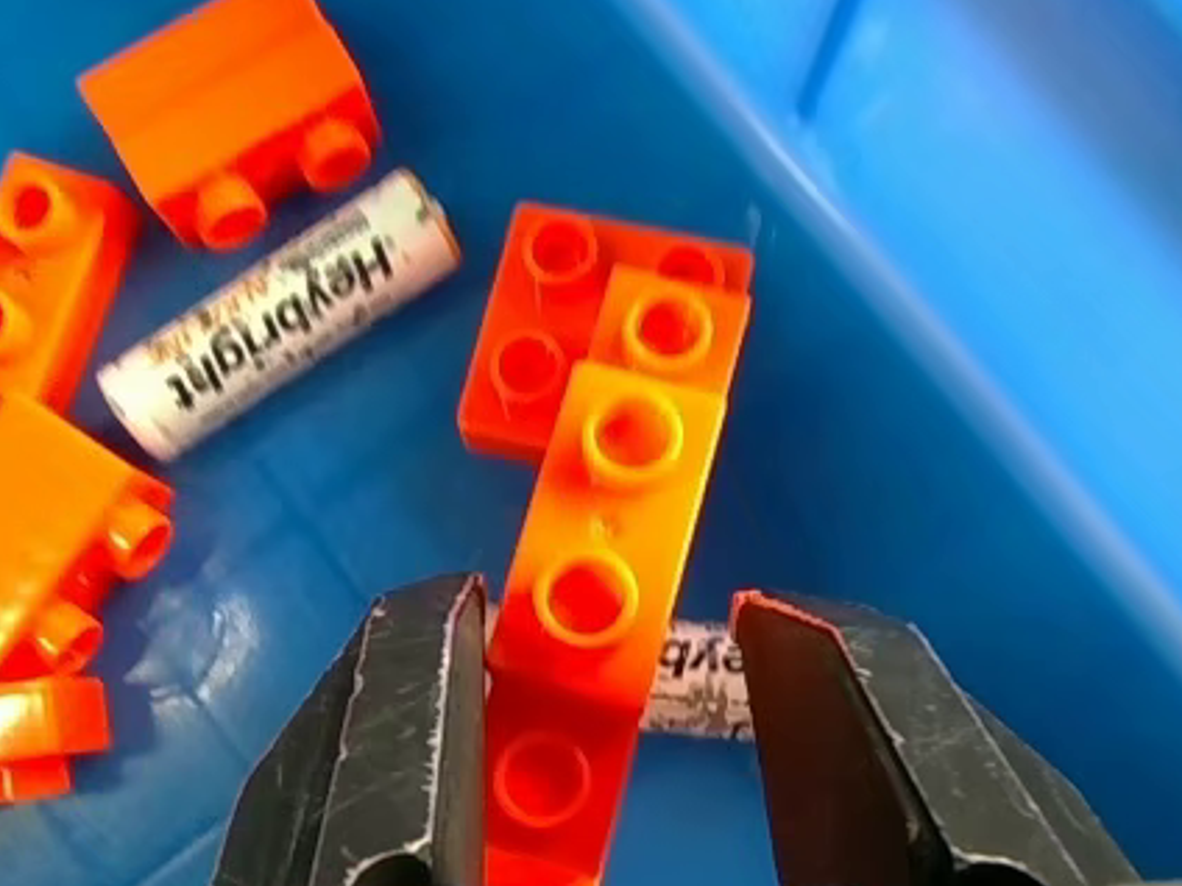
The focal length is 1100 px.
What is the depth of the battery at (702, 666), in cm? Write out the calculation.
Actual size: about 1.4 cm
Edges: (696, 738), (706, 621)
Apparent size = sqrt((706 - 696)^2 + (738 - 621)^2) = 117 px
Depth = focal length * actual size / apparent size = 1100 * 1.4 / 117 = 13.2 cm
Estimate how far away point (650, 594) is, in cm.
10.2
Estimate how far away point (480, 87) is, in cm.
14.8
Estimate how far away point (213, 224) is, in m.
0.141
